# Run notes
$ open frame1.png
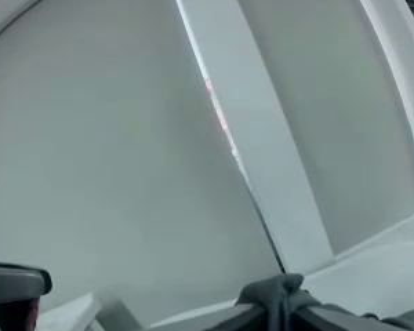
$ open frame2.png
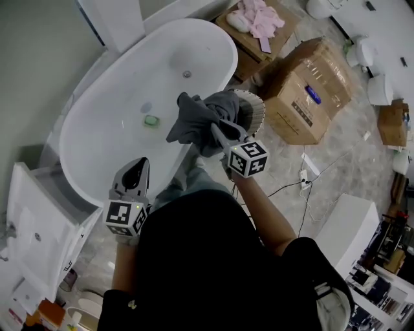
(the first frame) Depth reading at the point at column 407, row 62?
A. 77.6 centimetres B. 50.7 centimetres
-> A
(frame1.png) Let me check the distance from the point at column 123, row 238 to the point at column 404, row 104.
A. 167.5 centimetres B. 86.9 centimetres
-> A
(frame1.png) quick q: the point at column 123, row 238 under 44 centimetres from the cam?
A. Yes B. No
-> B
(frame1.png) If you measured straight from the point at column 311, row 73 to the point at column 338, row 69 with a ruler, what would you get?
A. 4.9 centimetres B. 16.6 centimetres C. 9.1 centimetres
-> B
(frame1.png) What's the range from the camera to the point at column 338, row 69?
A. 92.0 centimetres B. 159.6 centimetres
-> A
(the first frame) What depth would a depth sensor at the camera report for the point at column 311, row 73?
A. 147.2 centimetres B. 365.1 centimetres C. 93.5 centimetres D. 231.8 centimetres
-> C
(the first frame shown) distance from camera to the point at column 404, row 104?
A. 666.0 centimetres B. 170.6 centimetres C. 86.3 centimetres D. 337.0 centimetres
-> C
